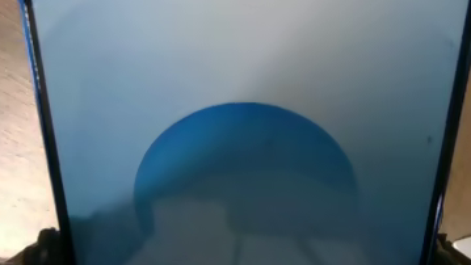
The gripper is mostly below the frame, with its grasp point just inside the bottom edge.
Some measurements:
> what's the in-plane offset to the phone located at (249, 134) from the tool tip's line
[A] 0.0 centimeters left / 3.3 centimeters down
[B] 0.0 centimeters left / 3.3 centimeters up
B
